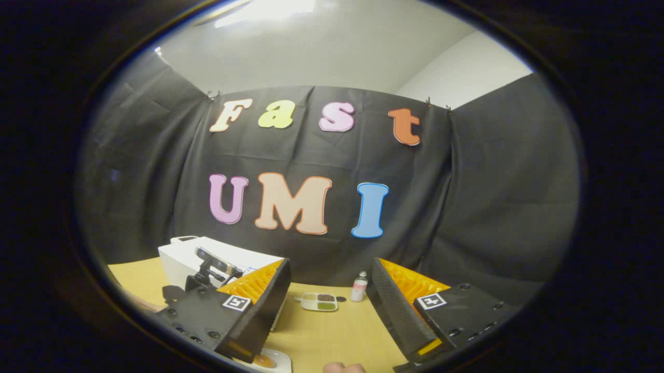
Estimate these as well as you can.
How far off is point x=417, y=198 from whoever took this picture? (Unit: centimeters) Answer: The depth is 79.5 centimeters.
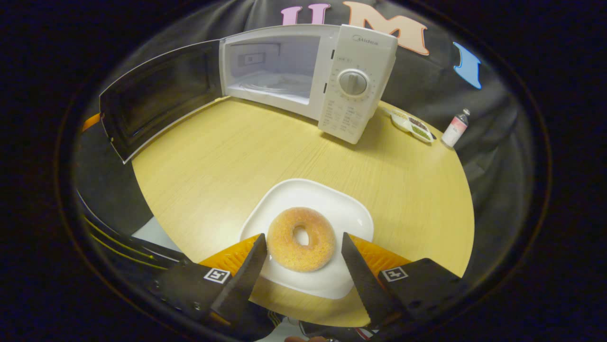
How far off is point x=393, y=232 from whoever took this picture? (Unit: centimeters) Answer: The depth is 17.6 centimeters.
